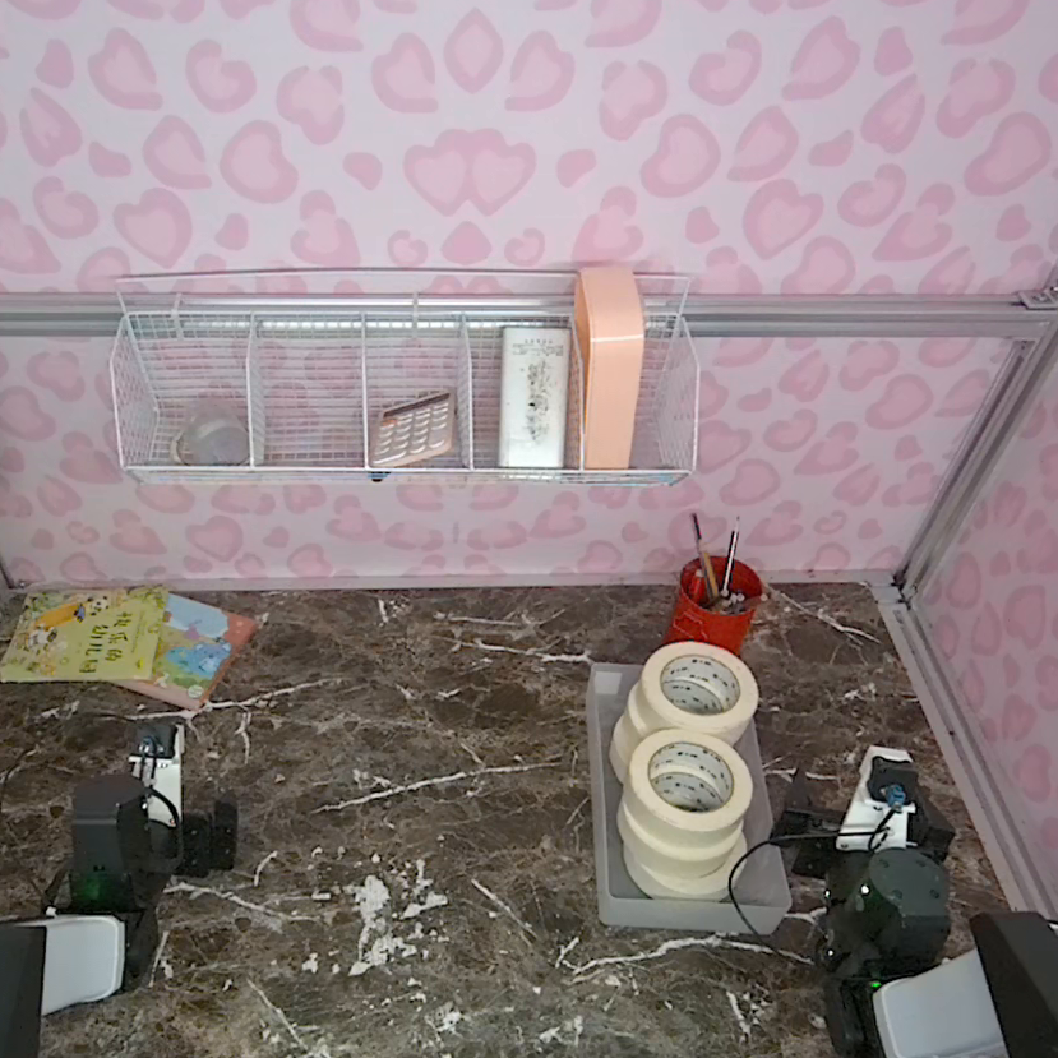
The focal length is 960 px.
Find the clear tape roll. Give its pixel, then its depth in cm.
(199, 443), 95.0 cm
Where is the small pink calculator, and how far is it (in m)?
(417, 430), 0.958 m
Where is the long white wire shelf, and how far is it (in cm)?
(212, 375), 100.8 cm
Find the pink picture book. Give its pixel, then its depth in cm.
(199, 642), 116.2 cm
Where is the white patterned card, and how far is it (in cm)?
(534, 432), 95.4 cm
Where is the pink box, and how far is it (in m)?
(609, 332), 0.828 m
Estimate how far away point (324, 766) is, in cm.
105.8
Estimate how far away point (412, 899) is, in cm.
95.7
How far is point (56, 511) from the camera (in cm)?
118.8
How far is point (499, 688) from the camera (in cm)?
113.1
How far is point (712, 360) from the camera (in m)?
1.04
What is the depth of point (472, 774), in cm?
105.4
